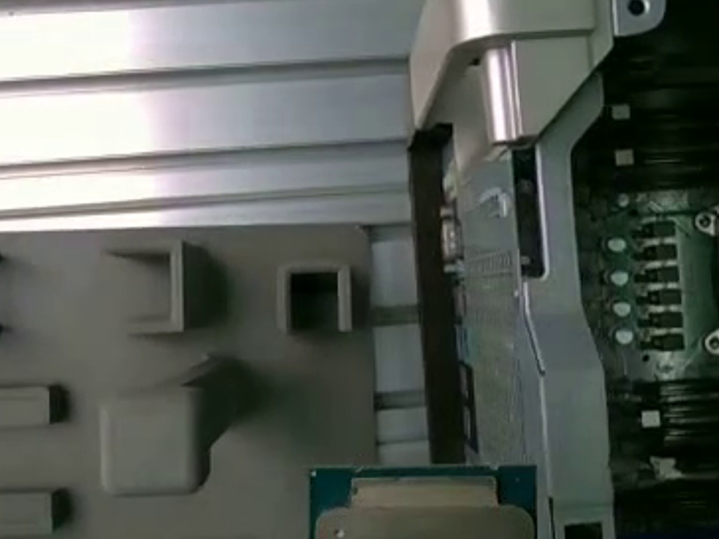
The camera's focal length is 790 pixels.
What is the depth value of the spot at (666, 2)? (Unit: centimeters) No need to be exact. Write numbers in words.
Twenty-one centimetres.
Which is further off, the spot at (143, 401) or the spot at (40, 352)?
The spot at (40, 352).
how far away is the spot at (417, 198) from the camera in this shot
(Unit: centimeters) No need to be exact. Write numbers in words.
Thirty-six centimetres.
Depth to the spot at (388, 241), please. (Unit: centimeters) No need to be exact. Write numbers in words.
Thirty-seven centimetres.
Who's farther from the camera here, the spot at (399, 431) or the spot at (565, 192)?
The spot at (399, 431).
